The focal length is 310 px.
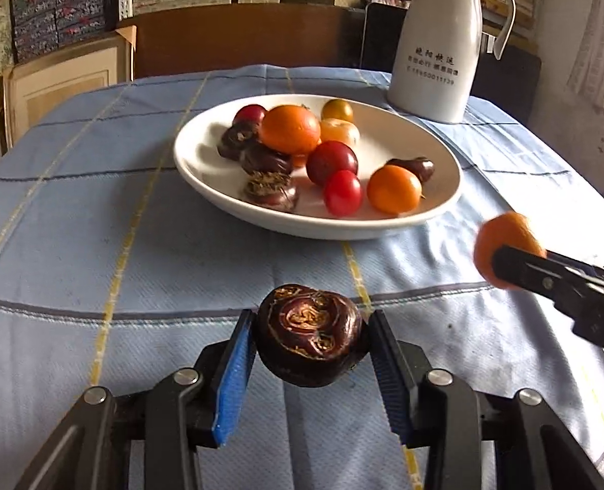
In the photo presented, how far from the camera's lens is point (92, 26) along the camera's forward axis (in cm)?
80.1

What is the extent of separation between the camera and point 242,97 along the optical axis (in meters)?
0.440

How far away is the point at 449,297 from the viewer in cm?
19.0

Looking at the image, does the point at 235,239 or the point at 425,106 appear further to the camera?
the point at 425,106

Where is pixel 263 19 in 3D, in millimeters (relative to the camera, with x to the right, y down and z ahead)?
(-148, -830, 927)

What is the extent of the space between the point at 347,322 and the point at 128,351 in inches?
4.80

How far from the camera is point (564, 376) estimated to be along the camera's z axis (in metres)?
0.140

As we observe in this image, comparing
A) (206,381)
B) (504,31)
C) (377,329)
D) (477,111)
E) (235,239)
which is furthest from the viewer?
(477,111)

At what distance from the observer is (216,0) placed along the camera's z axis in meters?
0.869

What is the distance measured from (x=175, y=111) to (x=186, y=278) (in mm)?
308

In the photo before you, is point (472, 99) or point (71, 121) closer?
point (71, 121)

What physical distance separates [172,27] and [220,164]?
1.032 metres

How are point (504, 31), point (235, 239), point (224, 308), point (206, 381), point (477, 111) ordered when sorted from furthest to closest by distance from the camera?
point (477, 111), point (504, 31), point (235, 239), point (224, 308), point (206, 381)

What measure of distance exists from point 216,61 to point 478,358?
120.5 cm

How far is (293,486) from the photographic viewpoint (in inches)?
4.20

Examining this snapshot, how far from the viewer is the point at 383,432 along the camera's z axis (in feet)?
0.416

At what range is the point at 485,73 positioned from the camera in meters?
1.056

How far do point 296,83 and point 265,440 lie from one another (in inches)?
21.28

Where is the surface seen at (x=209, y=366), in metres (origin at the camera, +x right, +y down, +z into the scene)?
(-0.027, 0.035, 0.083)

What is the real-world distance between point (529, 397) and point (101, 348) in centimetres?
19.4

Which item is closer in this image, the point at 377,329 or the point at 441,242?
the point at 377,329

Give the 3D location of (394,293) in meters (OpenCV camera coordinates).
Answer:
(0.058, 0.031, 0.190)

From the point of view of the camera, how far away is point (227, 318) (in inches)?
6.67
